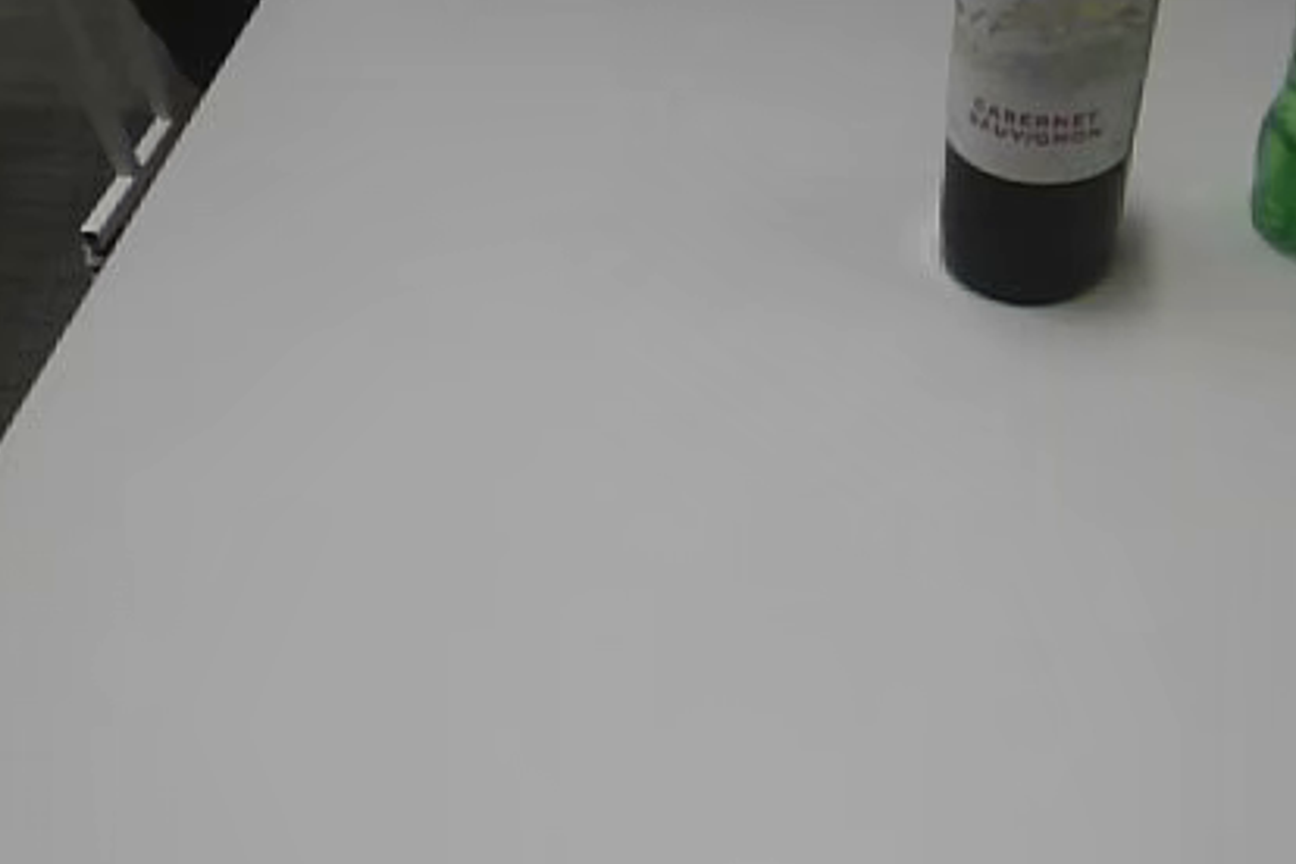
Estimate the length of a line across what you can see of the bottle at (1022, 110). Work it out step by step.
Physical size: about 6.0 cm
Edge pixels: (950, 105), (1134, 119)
Size in the image = sqrt((1134 - 950)^2 + (119 - 105)^2) = 185 px
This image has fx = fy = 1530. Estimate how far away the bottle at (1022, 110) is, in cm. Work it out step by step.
Depth = focal length * physical size / size in the image = 1530 * 6.0 / 185 = 49.6 cm
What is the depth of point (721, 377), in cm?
52.8
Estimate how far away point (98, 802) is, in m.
0.42
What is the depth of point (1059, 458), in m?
0.50
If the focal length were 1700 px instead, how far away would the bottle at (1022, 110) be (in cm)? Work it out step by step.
Depth = focal length * physical size / size in the image = 1700 * 6.0 / 185 = 55.1 cm
